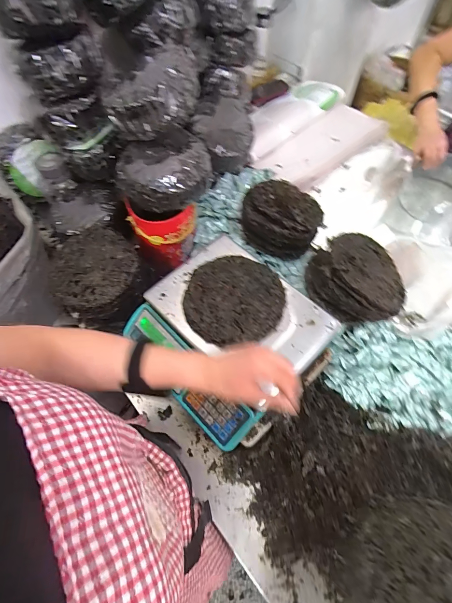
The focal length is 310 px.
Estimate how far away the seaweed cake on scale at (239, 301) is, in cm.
60.9
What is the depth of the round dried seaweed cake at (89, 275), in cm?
71.1
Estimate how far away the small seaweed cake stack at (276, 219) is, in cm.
78.6
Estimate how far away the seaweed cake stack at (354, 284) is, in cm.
71.1
